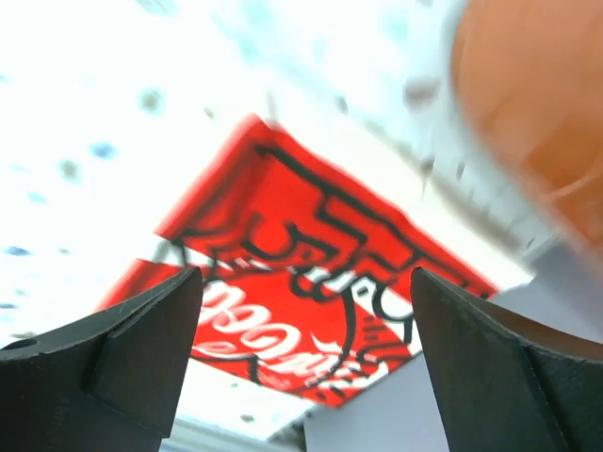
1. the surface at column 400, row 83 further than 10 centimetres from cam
Yes.
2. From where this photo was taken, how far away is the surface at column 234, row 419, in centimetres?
39.8 centimetres.
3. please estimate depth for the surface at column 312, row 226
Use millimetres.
271 millimetres.
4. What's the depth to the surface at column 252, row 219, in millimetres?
263 millimetres.
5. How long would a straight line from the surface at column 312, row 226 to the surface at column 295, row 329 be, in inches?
4.3 inches.
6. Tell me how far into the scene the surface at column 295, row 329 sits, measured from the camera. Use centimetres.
32.9 centimetres.
